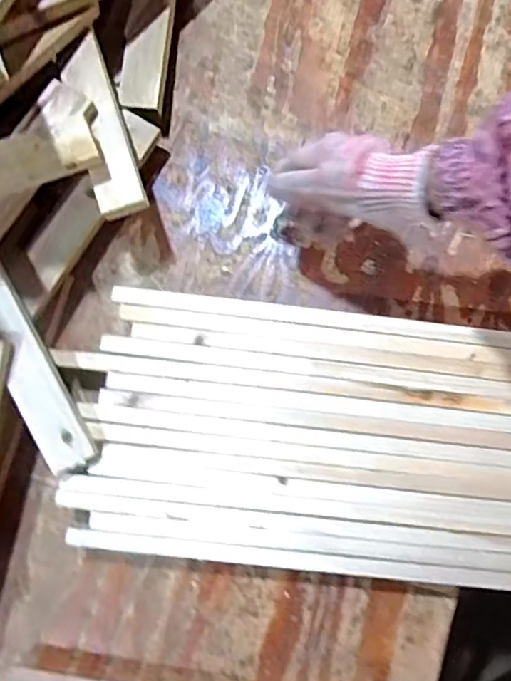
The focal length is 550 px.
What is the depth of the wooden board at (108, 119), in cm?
50.9
